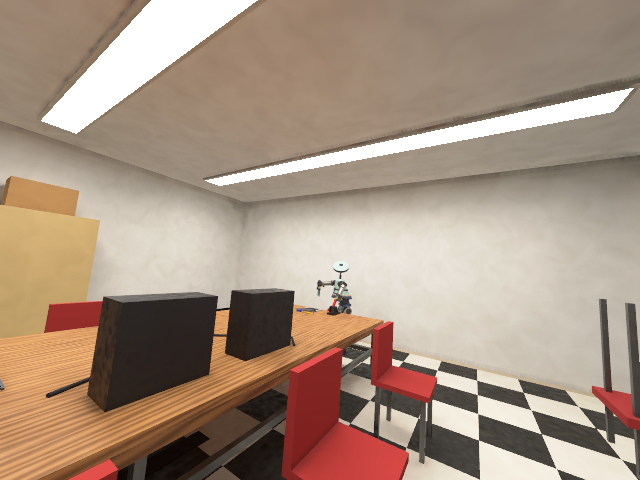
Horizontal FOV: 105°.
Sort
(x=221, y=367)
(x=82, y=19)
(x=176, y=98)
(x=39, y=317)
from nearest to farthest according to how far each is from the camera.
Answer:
1. (x=221, y=367)
2. (x=82, y=19)
3. (x=176, y=98)
4. (x=39, y=317)

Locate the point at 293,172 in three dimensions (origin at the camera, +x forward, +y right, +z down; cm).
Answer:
(485.7, -52.6, -133.9)

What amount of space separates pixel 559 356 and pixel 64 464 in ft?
16.812

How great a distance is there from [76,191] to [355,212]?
4992mm

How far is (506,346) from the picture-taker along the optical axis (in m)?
3.825

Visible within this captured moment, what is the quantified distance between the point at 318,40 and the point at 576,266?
4.492 m

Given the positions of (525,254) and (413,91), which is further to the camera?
(525,254)

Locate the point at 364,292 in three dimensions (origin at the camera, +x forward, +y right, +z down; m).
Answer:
(5.159, 0.938, 1.106)

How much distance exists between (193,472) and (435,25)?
3154 millimetres

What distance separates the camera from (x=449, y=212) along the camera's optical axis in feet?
14.776

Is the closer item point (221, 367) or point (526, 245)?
point (221, 367)

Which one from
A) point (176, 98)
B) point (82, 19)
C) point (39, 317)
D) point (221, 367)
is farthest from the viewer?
point (39, 317)

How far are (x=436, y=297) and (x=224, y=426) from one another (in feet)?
12.419

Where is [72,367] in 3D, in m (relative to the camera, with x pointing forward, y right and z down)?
(1.394, -1.409, 0.726)

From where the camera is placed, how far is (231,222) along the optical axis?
7111mm

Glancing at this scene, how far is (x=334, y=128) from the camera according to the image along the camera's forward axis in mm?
3233

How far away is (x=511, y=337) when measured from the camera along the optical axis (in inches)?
149.92

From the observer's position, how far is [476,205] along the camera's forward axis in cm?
429.2

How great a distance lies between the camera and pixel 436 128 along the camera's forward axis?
2973 millimetres

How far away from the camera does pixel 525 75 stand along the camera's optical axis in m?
2.192

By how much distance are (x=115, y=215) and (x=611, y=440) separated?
678.5cm

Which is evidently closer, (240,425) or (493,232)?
(240,425)

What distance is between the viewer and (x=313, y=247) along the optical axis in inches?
236.06
